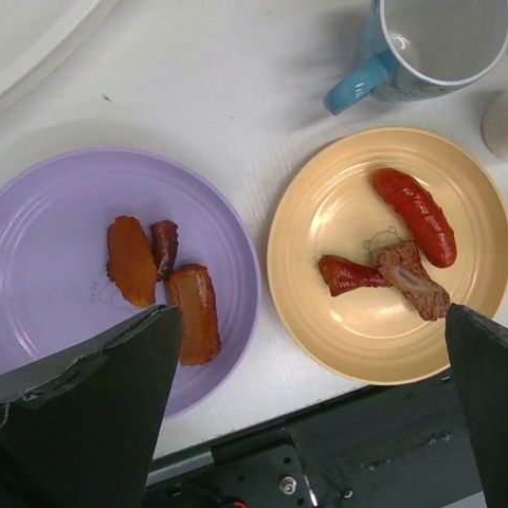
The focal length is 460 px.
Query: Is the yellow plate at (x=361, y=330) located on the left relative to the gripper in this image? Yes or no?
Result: no
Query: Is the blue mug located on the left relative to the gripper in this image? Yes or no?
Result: no
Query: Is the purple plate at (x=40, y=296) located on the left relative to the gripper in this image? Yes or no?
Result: yes
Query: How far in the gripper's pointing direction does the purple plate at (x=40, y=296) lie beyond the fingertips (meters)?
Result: 0.105
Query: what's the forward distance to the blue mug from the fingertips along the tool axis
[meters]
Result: 0.254
